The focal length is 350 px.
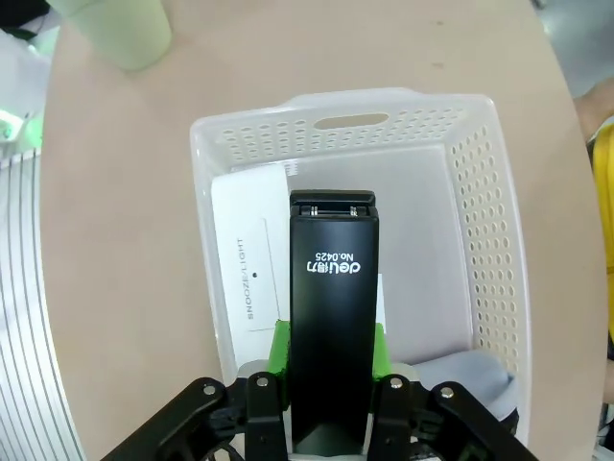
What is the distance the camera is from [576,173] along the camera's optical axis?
0.826ft

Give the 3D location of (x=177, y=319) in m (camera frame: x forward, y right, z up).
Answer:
(0.281, -0.104, -0.066)

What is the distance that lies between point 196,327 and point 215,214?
11.8 cm

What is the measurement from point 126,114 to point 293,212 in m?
0.289

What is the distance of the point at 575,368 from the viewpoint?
9.31 inches

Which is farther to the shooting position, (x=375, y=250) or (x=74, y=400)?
(x=74, y=400)

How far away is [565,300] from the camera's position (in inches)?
9.63

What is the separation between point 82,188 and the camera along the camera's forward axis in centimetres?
30.4

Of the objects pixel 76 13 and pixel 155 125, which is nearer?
pixel 76 13

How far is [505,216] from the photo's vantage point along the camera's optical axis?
210 millimetres

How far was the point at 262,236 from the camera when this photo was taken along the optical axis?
204 mm

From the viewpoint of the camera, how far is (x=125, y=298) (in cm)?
28.7

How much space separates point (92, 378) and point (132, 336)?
7.3 centimetres

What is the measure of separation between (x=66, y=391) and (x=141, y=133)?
0.912 ft

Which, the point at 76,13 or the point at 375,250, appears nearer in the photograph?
the point at 375,250

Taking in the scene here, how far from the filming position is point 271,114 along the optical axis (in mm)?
197

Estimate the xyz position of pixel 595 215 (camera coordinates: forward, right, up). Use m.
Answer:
(0.246, 0.281, 0.025)
